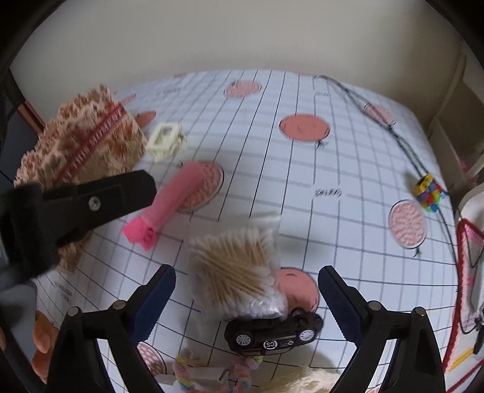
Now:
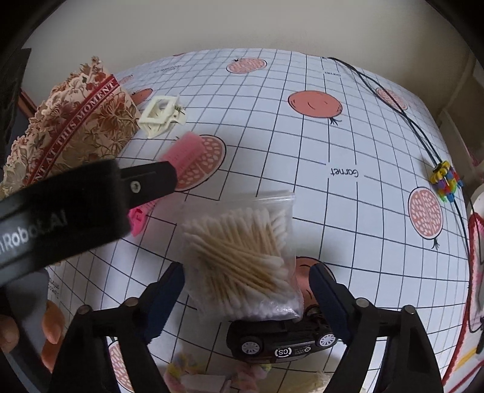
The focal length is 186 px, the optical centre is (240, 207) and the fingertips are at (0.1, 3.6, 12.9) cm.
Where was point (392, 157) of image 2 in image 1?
[376, 174]
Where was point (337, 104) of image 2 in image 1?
[325, 126]
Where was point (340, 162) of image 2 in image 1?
[325, 183]
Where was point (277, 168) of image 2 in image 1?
[267, 191]
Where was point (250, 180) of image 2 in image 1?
[244, 203]
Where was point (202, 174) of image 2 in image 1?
[203, 198]
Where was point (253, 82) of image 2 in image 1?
[249, 106]
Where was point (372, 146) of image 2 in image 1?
[357, 165]
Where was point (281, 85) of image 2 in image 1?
[274, 109]
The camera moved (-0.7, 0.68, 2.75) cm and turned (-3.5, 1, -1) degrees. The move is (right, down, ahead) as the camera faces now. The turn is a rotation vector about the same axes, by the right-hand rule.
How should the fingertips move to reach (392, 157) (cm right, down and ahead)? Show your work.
Same point in image 1: (376, 174)
Lens distortion: too large to triangulate
Depth by eye ≈ 14.2 cm
Right of the camera ≈ 16.1 cm
Down from the camera ≈ -5.3 cm
Offset = (right, down, depth) - fingertips = (16.1, -5.3, 14.2) - (0.1, 3.6, 12.9) = (16.0, -8.9, 1.3) cm
Between the fingers? no
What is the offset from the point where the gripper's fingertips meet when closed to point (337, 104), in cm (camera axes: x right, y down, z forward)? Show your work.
Same point in image 1: (325, 126)
Lens distortion: too large to triangulate
Depth by eye ≈ 17.6 cm
Right of the camera ≈ 11.6 cm
Down from the camera ≈ -12.4 cm
Offset = (right, down, depth) - fingertips = (11.6, -12.4, 17.6) - (0.1, 3.6, 12.9) = (11.5, -16.0, 4.7) cm
Between the fingers? no
